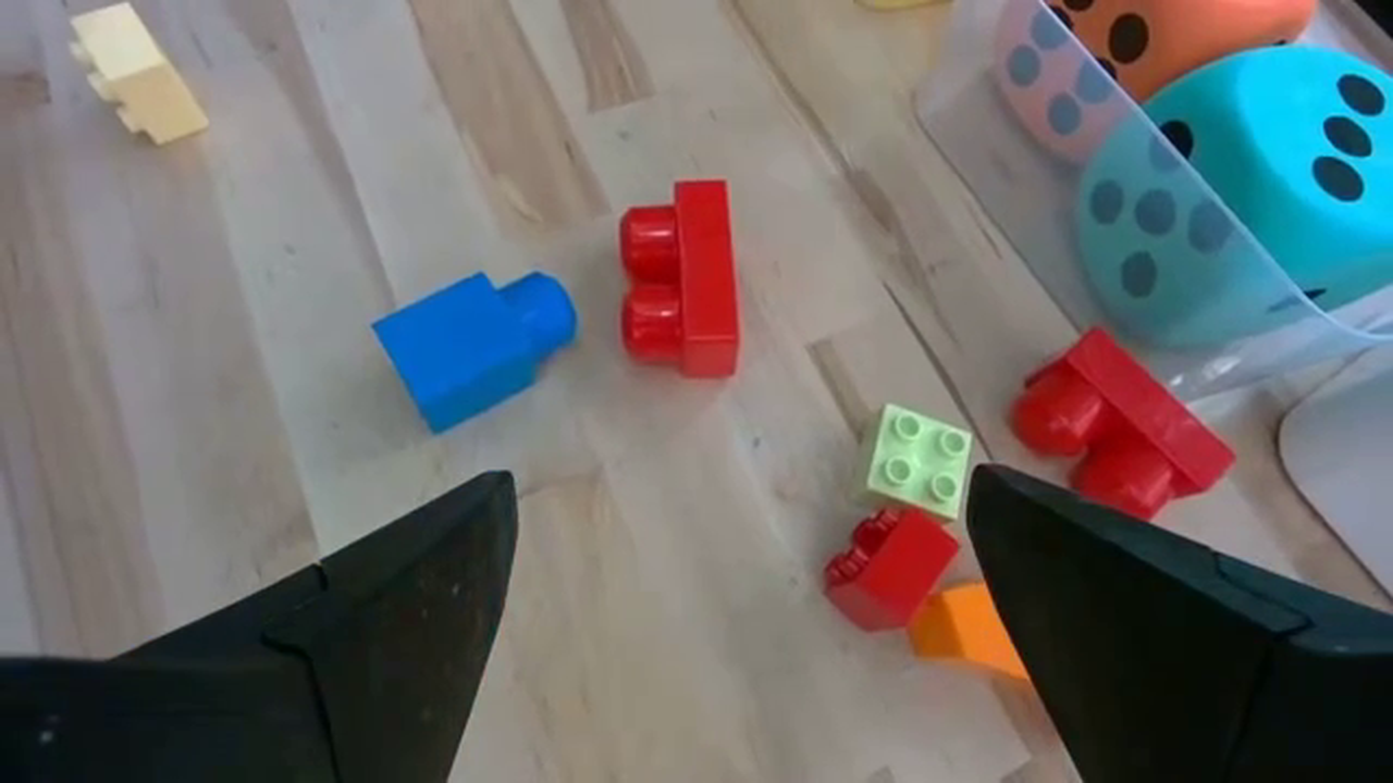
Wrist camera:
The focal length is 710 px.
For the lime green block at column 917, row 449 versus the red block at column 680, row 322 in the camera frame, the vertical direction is down.
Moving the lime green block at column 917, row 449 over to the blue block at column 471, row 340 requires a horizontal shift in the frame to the left.
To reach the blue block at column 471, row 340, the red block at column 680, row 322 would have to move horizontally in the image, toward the left.
